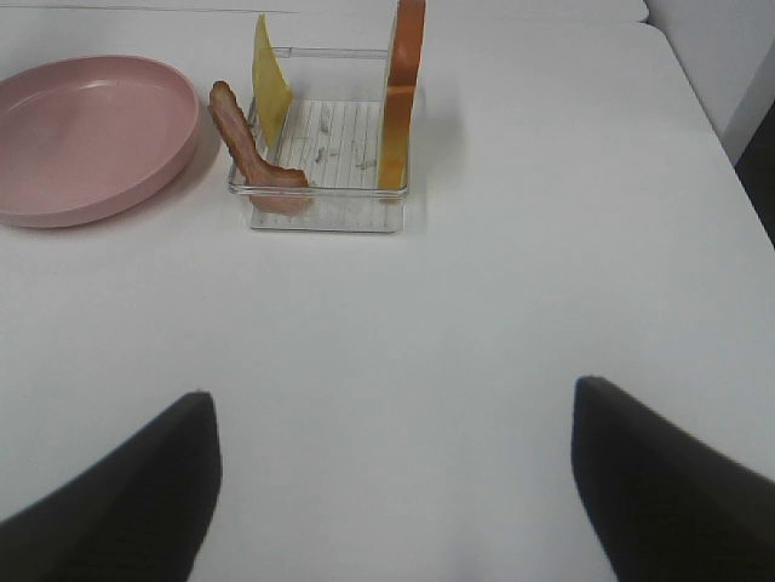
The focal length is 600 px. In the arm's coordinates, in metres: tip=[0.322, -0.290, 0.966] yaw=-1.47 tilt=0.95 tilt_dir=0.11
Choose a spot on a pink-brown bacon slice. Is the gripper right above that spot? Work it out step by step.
Pink-brown bacon slice: at (259, 172)
Spot straight below the gripper: below the image
Gap right in the image ≈ -0.089 m
Gap up in the image ≈ 0.270 m
Image right, in the arm's axes = (cos(yaw), sin(yaw)) = (cos(-1.47), sin(-1.47)) = (0.101, -0.995)
Image up, in the arm's axes = (-sin(yaw), cos(yaw)) = (0.995, 0.101)
Move = gap right × image right + gap up × image up = -0.089 × (0.101, -0.995) + 0.270 × (0.995, 0.101) = (0.260, 0.116) m
Target = tip + move = (0.322, -0.290) + (0.260, 0.116) = (0.582, -0.174) m
Length of the move = √(0.260² + 0.116²) = 0.285 m
Lined up (within 0.02 m)? 0.285 ≥ 0.02, so no
